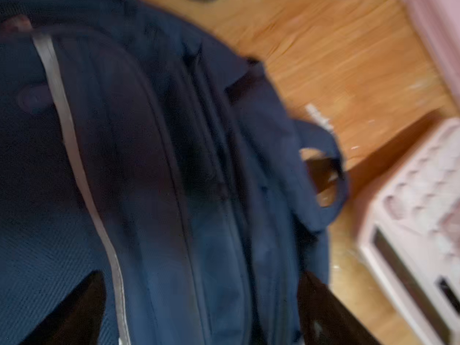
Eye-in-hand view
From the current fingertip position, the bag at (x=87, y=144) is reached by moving 6.0 cm left, 2.6 cm up and 6.2 cm forward.
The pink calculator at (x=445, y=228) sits 21.6 cm from the gripper's fingertips.
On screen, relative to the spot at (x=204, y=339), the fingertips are higher.
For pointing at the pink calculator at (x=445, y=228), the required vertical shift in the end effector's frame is down.
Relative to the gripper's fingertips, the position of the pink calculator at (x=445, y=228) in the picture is higher.
